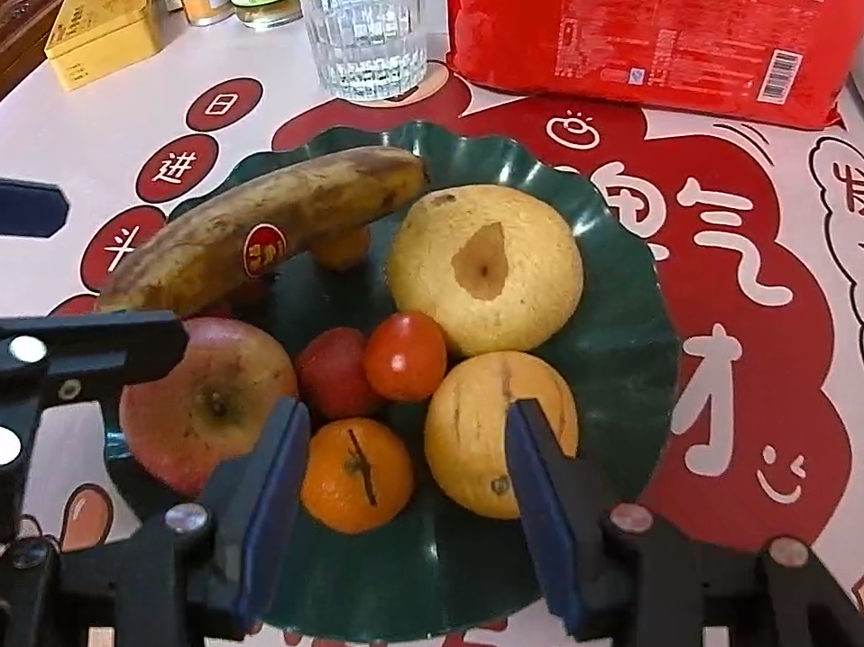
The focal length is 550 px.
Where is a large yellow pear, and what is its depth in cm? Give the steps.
Pixel: (486, 260)
Endpoints: (387, 277), (581, 261)
Size in the image = sqrt((581 - 387)^2 + (277 - 261)^2) = 195 px
Real size: about 7.1 cm
Distance from the camera = focal length * real size / size in the image = 550 * 7.1 / 195 = 20.0 cm
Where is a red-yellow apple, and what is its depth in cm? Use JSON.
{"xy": [201, 414], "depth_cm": 16.2}
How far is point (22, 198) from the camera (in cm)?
14.7
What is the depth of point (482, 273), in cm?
19.5
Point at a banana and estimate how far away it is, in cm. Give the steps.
Pixel: (276, 215)
Endpoints: (235, 186), (275, 265)
Size in the image = sqrt((275 - 235)^2 + (265 - 186)^2) = 89 px
Real size: about 3.5 cm
Distance from the camera = focal length * real size / size in the image = 550 * 3.5 / 89 = 21.6 cm
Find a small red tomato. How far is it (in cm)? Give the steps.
Pixel: (406, 358)
Endpoints: (405, 312), (405, 400)
Size in the image = 400 - 312 = 88 px
Real size: about 3.0 cm
Distance from the camera = focal length * real size / size in the image = 550 * 3.0 / 88 = 18.8 cm
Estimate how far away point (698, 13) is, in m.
0.26
